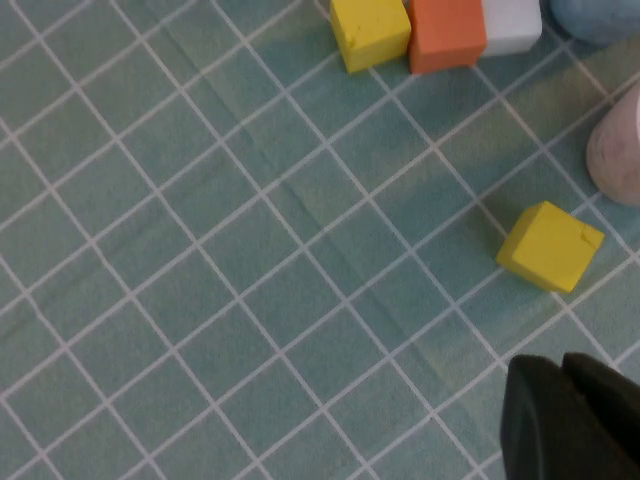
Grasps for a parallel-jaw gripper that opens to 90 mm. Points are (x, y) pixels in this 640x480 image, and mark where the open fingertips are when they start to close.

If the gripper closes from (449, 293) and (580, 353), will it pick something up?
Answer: No

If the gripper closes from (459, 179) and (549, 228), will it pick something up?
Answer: No

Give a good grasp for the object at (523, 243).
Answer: [[492, 224], [588, 280]]

